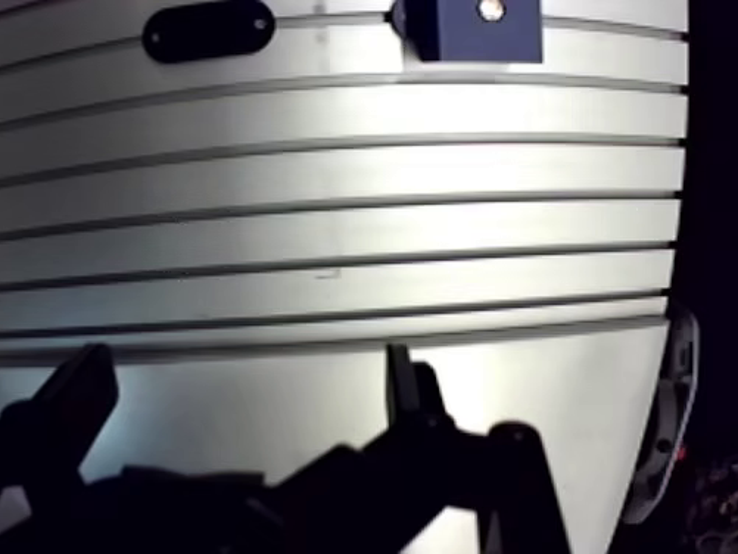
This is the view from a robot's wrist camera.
The spot at column 647, row 472 is less than 40 centimeters from camera, true? Answer: no
The spot at column 404, row 321 is less than 90 centimeters from camera, true? Answer: yes
The spot at column 86, row 240 is less than 26 centimeters from camera, true? Answer: no
The spot at column 16, row 69 is less than 80 centimeters from camera, true? Answer: yes
The spot at column 531, row 71 is less than 60 centimeters from camera, true? Answer: yes
The spot at column 448, row 385 is less than 70 centimeters from camera, true? Answer: yes
